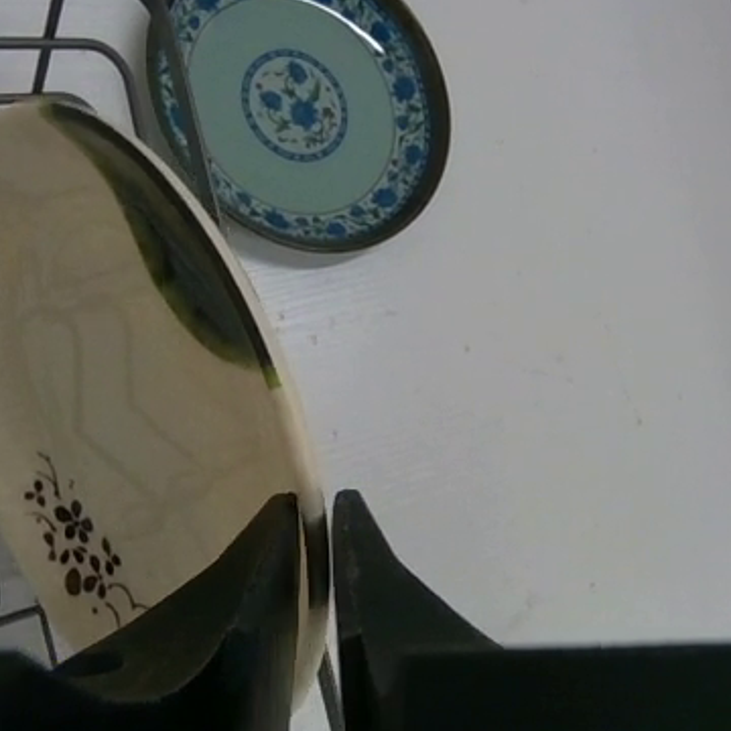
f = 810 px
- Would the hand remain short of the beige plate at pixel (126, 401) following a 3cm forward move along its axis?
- yep
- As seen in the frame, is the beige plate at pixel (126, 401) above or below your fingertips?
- above
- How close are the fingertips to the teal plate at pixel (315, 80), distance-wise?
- 29.3cm
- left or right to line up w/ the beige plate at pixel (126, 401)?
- left
